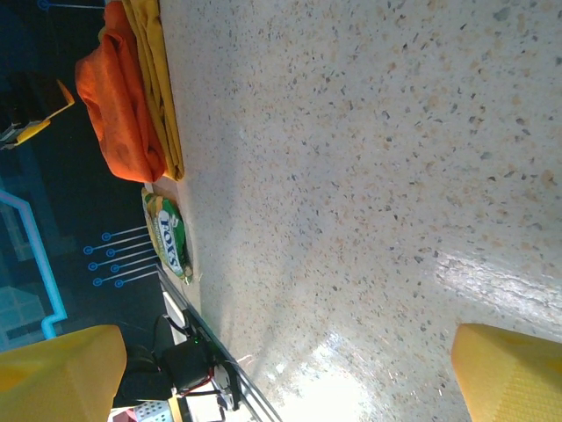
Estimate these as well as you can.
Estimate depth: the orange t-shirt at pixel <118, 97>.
It's 367 mm away.
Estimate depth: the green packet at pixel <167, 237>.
It's 514 mm away.
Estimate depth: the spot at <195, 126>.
It's 353 mm away.
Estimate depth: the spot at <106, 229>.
It's 712 mm away.
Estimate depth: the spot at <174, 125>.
It's 402 mm away.
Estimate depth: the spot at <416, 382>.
It's 172 mm away.
